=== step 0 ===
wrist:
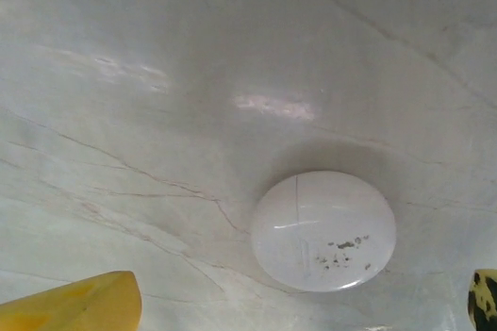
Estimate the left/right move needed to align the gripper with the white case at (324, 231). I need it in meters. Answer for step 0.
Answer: Right by 0.007 m
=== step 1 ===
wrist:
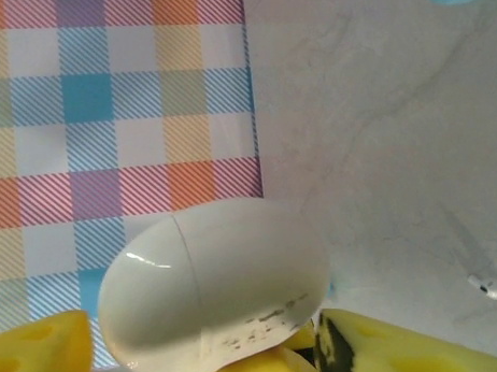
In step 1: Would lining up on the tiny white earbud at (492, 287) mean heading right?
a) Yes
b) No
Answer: a
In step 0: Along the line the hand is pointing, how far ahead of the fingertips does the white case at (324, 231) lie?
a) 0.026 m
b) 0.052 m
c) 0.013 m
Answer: a
